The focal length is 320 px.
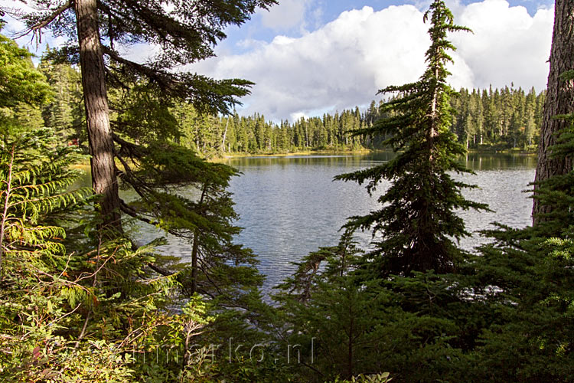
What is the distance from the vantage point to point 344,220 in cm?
1975

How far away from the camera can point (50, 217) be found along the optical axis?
323 centimetres

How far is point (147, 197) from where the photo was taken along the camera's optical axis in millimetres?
4816

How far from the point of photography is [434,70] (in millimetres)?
6039

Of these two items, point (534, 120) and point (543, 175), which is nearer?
point (543, 175)

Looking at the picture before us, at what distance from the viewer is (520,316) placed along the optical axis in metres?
2.51

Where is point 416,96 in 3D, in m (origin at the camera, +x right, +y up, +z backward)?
(2.52, 1.85, -6.17)

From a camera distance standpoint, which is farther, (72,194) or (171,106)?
(171,106)

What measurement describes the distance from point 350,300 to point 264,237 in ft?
46.3

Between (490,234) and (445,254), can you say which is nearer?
(490,234)

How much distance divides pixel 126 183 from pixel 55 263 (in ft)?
8.24

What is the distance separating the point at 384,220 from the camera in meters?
6.69

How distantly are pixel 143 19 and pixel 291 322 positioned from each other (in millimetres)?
5385

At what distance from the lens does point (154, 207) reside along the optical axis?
4.49 meters

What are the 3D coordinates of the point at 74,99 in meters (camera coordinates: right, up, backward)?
(-29.92, 12.99, -44.75)

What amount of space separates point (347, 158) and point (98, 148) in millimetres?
74576

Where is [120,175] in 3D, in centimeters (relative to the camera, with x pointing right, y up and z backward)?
(-251, 25, -479)

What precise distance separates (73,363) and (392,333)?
2555 millimetres

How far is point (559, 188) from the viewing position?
12.5 ft

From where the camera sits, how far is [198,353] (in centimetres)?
305

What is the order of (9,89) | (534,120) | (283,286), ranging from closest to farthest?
(9,89)
(283,286)
(534,120)

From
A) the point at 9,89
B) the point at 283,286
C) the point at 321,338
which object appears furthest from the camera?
the point at 283,286

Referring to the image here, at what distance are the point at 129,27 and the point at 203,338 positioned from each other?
5279 mm
